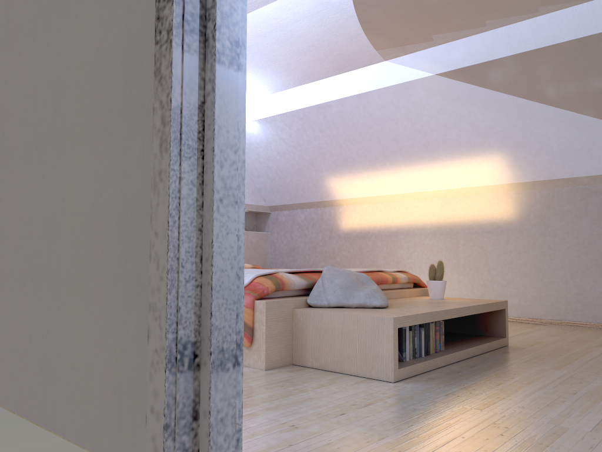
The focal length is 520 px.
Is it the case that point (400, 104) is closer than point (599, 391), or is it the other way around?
point (599, 391)

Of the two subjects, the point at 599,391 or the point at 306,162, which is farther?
the point at 306,162

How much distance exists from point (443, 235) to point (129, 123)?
4388 mm

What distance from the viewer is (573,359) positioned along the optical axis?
10.1ft

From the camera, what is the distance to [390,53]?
15.0 feet

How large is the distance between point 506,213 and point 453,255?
0.68m

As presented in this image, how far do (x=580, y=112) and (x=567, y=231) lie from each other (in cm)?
108

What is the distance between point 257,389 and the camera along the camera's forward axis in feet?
7.58

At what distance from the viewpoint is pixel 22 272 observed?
6.57ft

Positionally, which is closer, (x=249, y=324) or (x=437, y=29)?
(x=249, y=324)

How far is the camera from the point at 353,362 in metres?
2.61

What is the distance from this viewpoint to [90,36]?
1732 millimetres

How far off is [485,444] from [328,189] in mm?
4752

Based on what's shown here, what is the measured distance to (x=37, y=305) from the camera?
1898 mm

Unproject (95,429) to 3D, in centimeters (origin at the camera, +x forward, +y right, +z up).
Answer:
(158, -62, -62)

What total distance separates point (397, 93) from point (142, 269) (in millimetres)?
3942

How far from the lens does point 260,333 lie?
2.75 metres

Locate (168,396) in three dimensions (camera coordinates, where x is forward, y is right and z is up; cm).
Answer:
(106, -27, -35)

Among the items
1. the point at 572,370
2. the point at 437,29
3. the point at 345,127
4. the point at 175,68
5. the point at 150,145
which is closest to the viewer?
the point at 175,68

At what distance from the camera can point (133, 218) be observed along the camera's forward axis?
150cm

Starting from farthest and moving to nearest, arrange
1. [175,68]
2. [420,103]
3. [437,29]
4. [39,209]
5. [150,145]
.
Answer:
[420,103], [437,29], [39,209], [150,145], [175,68]

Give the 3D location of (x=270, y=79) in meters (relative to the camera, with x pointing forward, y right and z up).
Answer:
(5.21, -0.31, 1.47)

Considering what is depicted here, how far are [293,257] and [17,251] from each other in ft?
16.0
